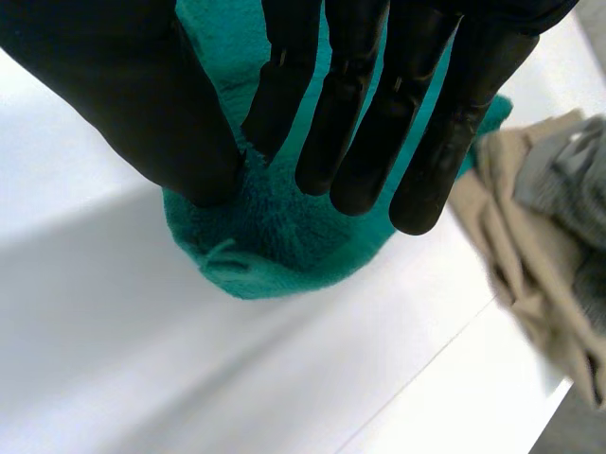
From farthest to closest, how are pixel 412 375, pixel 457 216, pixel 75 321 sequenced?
pixel 457 216, pixel 412 375, pixel 75 321

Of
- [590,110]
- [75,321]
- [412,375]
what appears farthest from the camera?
[590,110]

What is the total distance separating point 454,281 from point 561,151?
0.14 m

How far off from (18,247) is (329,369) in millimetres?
193

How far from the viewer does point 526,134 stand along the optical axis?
337mm

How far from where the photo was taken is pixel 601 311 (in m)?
0.28

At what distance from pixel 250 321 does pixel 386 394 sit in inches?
4.59

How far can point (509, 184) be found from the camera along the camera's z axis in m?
0.31

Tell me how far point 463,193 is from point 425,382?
161 mm

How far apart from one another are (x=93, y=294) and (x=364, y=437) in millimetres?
193

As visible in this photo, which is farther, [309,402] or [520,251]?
[520,251]

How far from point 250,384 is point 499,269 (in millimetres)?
246

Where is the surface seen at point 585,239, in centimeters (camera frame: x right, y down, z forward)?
(23.3, 1.3, 30.1)

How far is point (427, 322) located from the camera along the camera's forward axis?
0.30 meters

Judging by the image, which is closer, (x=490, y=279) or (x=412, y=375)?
(x=412, y=375)

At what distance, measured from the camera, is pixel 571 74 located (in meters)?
0.51

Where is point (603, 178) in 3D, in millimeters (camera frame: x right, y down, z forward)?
(199, -30, 242)

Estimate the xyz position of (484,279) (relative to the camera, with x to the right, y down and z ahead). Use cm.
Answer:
(16.8, 5.1, 33.7)

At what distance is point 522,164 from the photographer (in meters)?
0.31

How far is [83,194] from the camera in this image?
19.4 cm

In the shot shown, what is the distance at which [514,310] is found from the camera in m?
0.34

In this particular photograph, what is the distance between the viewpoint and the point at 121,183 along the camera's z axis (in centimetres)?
20.5

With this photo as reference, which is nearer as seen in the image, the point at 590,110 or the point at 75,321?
the point at 75,321
